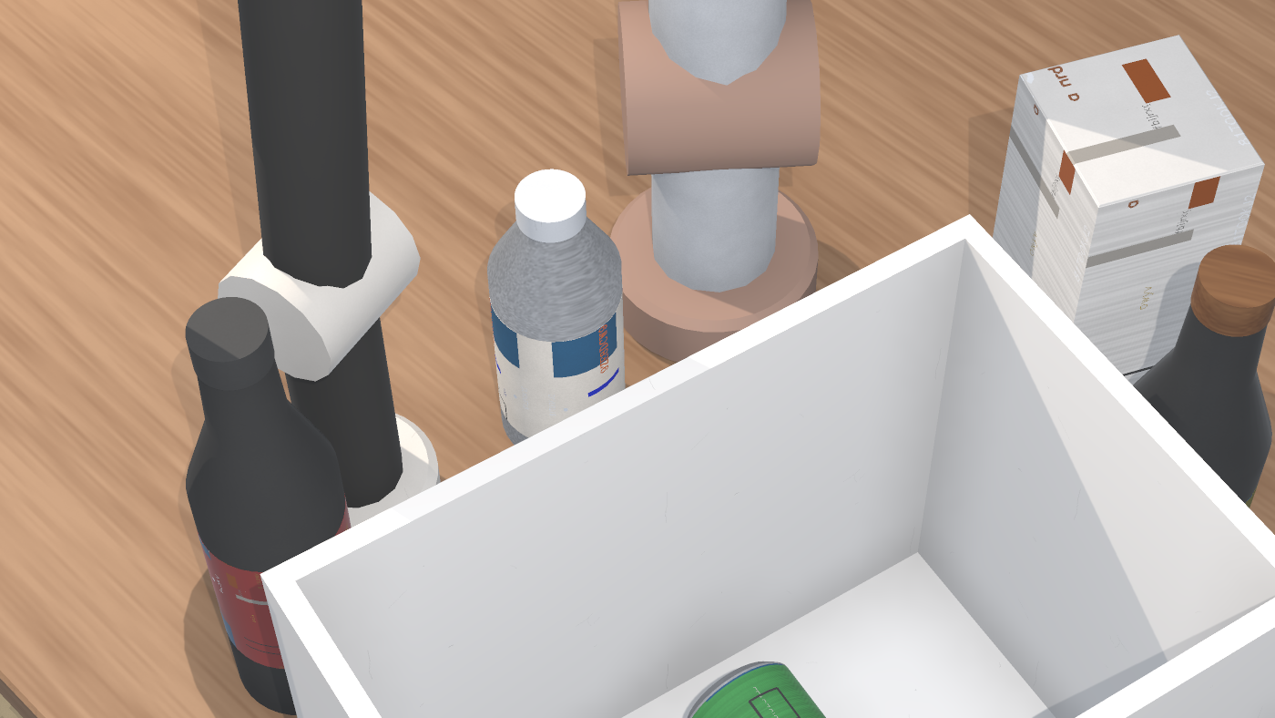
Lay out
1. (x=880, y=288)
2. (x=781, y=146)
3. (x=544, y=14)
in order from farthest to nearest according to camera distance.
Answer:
1. (x=544, y=14)
2. (x=781, y=146)
3. (x=880, y=288)

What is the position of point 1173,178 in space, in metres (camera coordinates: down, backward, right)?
(-0.071, -0.920, 0.210)

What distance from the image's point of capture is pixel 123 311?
3.776 feet

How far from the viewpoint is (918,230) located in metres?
1.176

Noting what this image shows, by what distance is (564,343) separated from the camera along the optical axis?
1.020 metres

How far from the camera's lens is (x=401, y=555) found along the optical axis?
0.821 m

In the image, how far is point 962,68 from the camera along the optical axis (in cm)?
124.4

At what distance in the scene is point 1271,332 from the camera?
1.134 metres

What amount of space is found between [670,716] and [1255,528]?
29.9cm

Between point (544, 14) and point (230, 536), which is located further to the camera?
point (544, 14)

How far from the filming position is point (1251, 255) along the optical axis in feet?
2.832

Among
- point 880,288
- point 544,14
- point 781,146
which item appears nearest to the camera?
point 880,288

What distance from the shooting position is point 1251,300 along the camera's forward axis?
85.0cm

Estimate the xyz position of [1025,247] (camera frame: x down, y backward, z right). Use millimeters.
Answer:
(-48, -1001, 165)

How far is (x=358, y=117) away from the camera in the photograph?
0.848m

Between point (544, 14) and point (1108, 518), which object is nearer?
point (1108, 518)

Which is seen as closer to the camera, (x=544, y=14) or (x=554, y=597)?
(x=554, y=597)

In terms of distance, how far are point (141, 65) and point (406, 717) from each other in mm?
490

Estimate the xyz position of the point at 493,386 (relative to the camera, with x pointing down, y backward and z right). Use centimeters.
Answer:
(1.3, -112.0, -6.9)

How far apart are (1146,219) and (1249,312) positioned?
0.291ft

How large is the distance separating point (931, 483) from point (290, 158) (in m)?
0.324

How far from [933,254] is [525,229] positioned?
19.3cm

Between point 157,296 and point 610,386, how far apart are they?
246 millimetres
